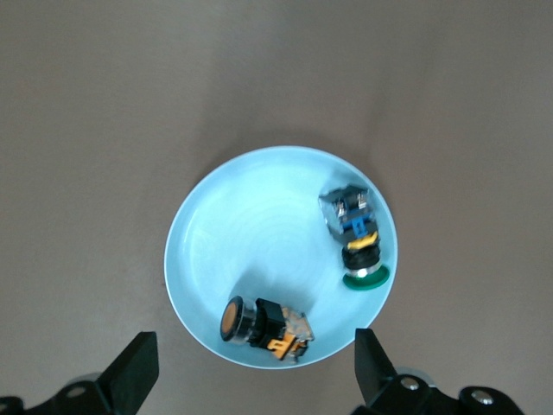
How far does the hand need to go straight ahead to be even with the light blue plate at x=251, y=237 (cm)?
Around 11.0 cm

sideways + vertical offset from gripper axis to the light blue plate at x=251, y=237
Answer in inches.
Left: 0.5 in and up: 1.2 in

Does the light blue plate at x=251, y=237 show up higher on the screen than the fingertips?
Yes

